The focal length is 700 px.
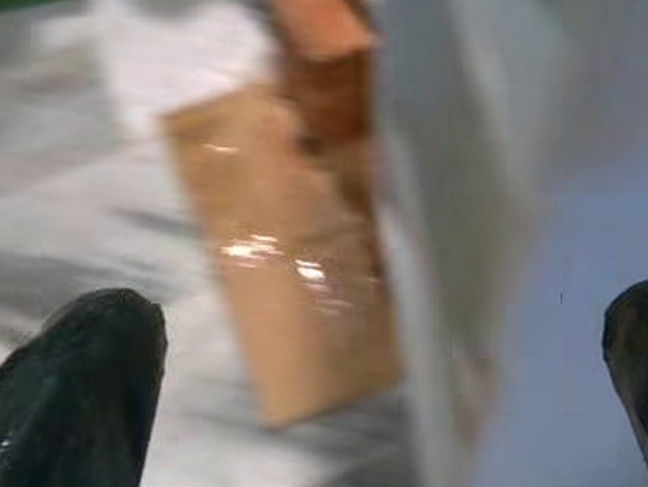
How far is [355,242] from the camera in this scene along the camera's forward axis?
3.117 feet

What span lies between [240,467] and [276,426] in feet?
0.21

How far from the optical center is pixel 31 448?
0.06 meters

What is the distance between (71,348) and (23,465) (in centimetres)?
1.7

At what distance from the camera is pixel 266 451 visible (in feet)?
2.70

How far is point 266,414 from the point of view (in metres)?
0.84

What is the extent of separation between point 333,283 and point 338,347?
91 millimetres

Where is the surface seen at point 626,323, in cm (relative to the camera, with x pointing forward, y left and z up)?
(9.4, -4.2, -1.1)

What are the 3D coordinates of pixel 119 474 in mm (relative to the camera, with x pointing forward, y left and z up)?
(81, 24, -27)

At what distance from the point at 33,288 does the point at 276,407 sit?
0.39m

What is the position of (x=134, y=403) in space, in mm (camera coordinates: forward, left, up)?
(86, 24, -20)

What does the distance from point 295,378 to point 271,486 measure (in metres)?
0.13

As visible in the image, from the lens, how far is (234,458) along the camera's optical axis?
82.1cm

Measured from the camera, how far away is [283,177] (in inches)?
40.60

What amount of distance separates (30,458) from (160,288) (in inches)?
35.68

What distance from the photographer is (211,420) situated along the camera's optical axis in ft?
2.77

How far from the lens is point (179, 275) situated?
95.5 cm

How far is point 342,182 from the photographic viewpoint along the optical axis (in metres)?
1.01
